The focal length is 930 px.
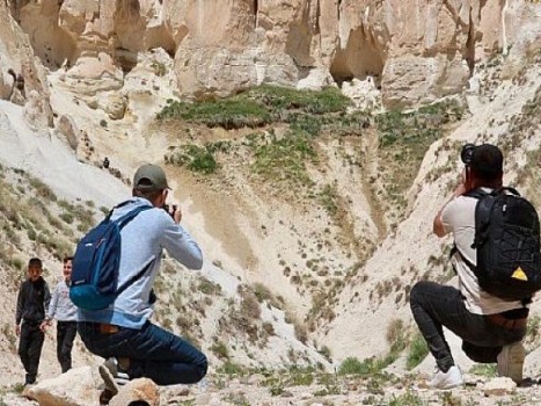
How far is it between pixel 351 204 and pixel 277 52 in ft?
38.8

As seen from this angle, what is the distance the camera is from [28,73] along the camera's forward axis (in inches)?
1309

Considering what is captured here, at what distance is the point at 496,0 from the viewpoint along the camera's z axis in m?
47.2

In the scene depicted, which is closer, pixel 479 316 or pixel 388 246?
pixel 479 316

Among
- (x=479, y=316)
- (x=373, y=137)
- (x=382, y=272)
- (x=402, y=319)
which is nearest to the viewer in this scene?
(x=479, y=316)

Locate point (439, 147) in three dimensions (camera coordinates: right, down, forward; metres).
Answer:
(5.38, -1.75, 29.43)

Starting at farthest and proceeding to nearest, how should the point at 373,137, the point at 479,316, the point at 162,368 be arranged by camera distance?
1. the point at 373,137
2. the point at 479,316
3. the point at 162,368

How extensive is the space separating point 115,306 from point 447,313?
7.52 feet

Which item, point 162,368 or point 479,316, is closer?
point 162,368

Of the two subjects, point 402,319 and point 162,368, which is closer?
point 162,368

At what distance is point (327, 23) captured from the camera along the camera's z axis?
161 feet

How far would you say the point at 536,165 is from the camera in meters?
19.8

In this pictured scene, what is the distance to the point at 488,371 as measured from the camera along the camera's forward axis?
8.66m

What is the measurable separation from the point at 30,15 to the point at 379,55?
17662 millimetres

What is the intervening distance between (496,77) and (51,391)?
123 feet

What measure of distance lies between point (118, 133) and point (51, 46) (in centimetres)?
654

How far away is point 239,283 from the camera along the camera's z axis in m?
25.9

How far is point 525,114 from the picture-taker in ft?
79.0

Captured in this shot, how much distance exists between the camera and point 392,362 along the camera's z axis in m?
16.4

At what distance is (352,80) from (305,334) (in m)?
26.9

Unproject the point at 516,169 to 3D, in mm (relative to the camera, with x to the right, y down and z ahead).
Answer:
(5609, -754, 21092)

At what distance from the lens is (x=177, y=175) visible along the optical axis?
3968cm

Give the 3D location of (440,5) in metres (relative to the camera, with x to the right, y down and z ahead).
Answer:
(8.67, -10.06, 47.11)
